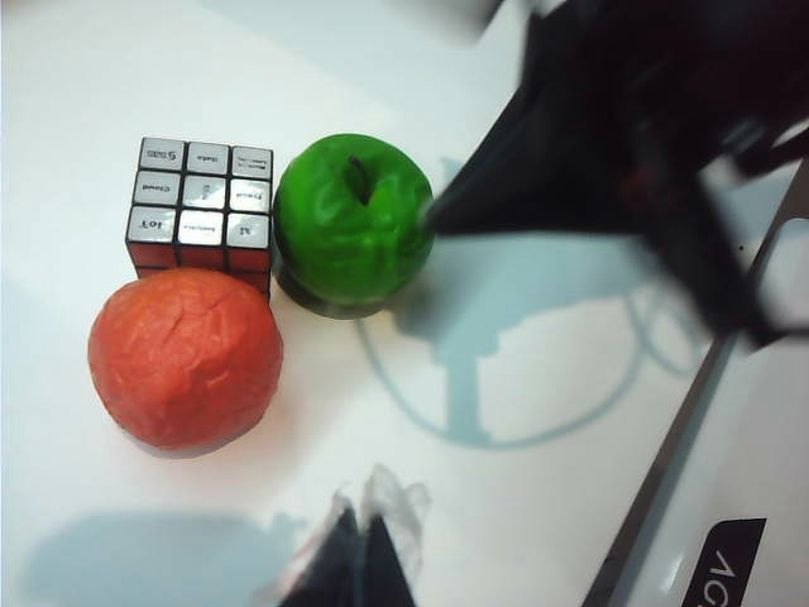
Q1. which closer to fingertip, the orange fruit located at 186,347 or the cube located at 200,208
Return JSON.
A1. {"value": "orange fruit"}

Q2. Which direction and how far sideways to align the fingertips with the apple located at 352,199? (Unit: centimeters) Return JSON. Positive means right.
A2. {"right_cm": -2.0}

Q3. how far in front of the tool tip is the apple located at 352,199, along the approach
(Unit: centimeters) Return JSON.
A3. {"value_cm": 18.0}

